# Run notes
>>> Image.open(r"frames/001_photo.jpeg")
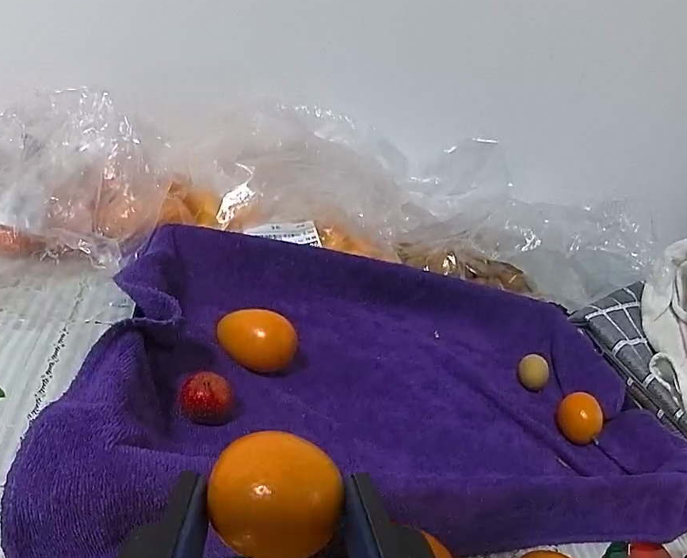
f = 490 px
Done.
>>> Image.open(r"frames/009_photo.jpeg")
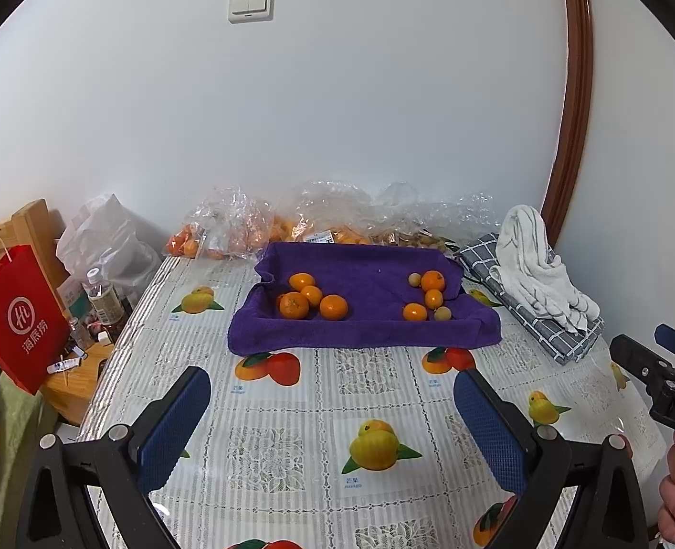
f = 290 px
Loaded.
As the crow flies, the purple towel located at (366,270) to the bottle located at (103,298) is 511mm.
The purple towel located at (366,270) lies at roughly 535mm from the camera.
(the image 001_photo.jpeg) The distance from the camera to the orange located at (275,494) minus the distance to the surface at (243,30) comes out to -291mm.
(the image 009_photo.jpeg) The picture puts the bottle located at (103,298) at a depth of 427mm.
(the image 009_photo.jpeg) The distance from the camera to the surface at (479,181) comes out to 630mm.
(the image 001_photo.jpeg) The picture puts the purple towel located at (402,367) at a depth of 294mm.
